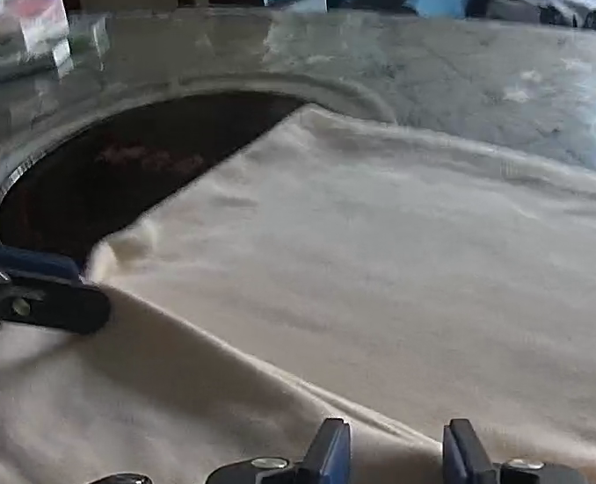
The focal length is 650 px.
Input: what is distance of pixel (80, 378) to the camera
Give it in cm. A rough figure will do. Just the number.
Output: 23
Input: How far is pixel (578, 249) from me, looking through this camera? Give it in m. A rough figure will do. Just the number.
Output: 0.26
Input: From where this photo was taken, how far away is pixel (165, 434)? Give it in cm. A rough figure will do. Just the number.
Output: 20
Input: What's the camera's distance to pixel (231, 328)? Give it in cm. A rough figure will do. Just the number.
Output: 25
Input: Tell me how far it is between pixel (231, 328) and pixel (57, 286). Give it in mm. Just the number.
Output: 69
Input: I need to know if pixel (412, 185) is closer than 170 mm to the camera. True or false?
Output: False
